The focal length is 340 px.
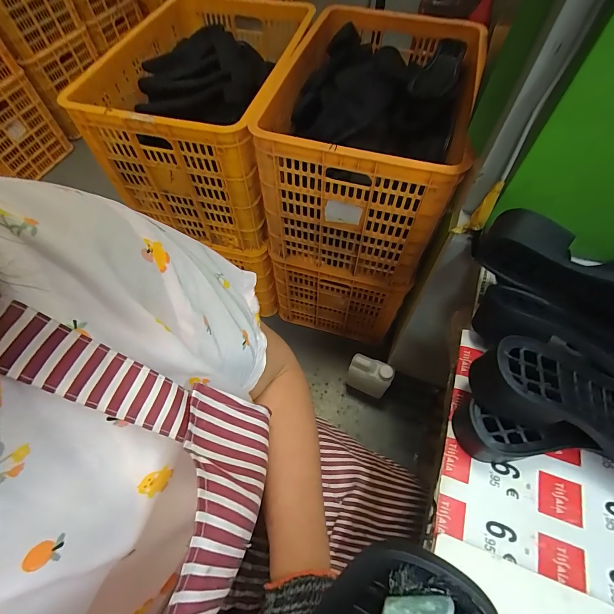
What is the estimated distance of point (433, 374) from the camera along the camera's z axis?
0.971 meters

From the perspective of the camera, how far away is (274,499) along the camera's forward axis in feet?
0.920

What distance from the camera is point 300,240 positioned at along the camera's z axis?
889 millimetres

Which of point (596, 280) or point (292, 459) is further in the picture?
point (596, 280)

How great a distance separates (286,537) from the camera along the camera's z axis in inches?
10.38

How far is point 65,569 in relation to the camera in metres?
0.170

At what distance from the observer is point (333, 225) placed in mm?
801

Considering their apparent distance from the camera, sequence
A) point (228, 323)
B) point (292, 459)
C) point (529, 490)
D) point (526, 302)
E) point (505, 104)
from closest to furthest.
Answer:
1. point (228, 323)
2. point (292, 459)
3. point (529, 490)
4. point (526, 302)
5. point (505, 104)

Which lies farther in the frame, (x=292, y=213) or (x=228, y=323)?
(x=292, y=213)

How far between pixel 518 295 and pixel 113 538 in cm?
44.1

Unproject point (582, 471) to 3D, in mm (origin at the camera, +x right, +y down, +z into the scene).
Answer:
(277, 165, 336)

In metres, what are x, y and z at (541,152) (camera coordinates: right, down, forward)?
(0.273, -0.180, 0.393)

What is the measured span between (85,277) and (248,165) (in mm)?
655

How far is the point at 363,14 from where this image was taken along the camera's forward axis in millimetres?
938

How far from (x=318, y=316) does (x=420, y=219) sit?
0.586 metres

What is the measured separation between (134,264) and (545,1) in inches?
20.28

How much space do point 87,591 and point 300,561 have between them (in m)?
0.140

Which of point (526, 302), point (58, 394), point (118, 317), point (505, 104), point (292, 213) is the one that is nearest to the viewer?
point (58, 394)

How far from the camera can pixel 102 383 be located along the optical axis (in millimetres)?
171

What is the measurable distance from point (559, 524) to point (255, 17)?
1.454 metres

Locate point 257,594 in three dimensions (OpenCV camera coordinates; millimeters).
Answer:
(-48, 278, 320)

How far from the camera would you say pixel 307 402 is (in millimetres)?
339

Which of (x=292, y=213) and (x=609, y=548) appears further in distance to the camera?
(x=292, y=213)
